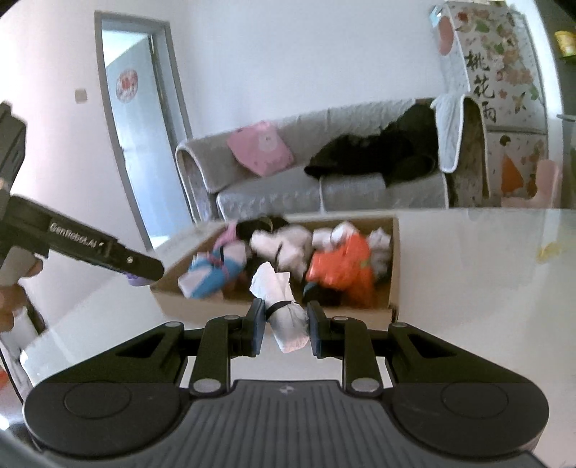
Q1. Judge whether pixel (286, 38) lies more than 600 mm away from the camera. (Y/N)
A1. Y.

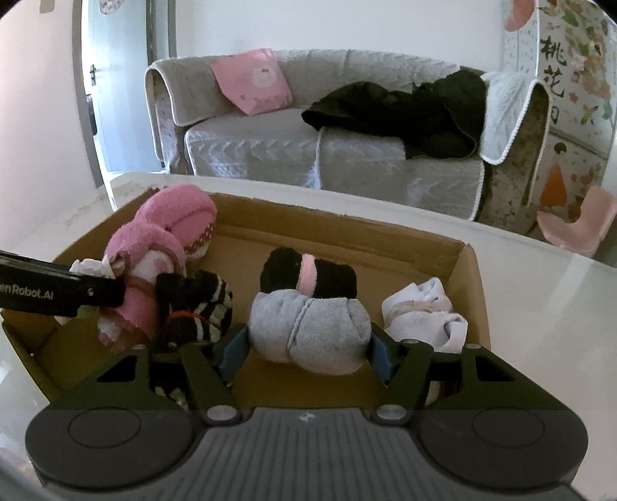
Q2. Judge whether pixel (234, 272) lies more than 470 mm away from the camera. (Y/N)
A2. N.

